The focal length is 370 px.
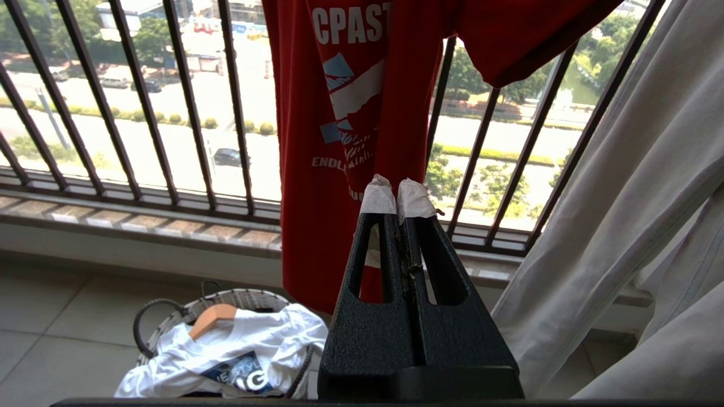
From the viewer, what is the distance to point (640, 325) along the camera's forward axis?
3.846 ft

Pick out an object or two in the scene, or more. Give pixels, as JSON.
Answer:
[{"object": "white basket", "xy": [225, 299]}]

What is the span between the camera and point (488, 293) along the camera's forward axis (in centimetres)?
116.0
